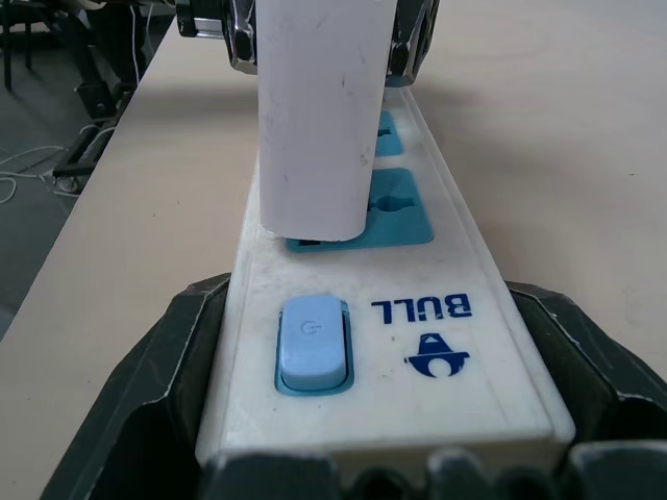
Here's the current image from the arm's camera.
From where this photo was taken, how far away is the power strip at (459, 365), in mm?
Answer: 66 mm
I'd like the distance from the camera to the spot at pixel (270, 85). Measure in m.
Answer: 0.074 m
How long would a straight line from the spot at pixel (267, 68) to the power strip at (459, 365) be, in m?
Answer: 0.060 m
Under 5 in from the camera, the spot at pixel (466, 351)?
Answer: yes
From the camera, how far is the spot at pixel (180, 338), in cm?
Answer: 6.9 cm
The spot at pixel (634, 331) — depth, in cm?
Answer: 13.2 cm
